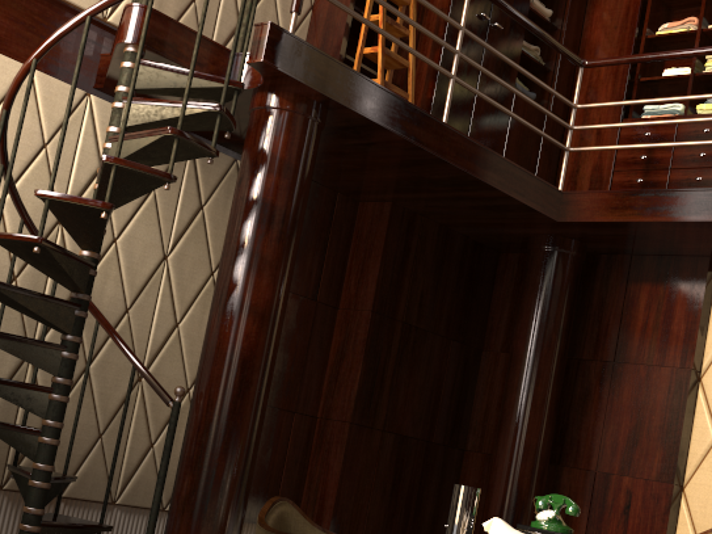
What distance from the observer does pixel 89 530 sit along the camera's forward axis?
4.61m

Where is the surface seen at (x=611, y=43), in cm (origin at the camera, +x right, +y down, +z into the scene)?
(154, -134, 714)

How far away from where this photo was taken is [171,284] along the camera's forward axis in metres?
5.54

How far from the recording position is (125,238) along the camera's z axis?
5325 mm

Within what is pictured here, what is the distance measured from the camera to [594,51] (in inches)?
284

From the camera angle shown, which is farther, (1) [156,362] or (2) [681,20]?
(2) [681,20]

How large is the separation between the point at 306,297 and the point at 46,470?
215 centimetres

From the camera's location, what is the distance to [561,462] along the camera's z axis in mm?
6445

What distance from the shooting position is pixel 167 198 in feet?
18.1

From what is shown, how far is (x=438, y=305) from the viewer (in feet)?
21.8

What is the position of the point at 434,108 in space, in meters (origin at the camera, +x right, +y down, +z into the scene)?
(0.42, -0.84, 6.28)

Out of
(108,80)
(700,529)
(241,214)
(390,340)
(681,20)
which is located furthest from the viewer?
(681,20)

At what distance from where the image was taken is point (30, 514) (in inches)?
170

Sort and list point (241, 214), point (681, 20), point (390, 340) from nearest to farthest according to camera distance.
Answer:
point (241, 214), point (390, 340), point (681, 20)

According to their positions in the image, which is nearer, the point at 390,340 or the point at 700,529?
the point at 700,529

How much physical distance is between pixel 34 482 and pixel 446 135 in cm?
239

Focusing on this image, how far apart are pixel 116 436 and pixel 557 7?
3.87 metres

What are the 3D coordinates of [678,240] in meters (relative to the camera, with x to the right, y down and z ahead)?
(1.65, -0.13, 6.00)

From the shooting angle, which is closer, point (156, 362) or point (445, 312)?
point (156, 362)

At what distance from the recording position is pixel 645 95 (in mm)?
7103

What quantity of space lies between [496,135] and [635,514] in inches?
88.5

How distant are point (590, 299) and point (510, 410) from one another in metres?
0.82

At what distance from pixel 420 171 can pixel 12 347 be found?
2182 millimetres
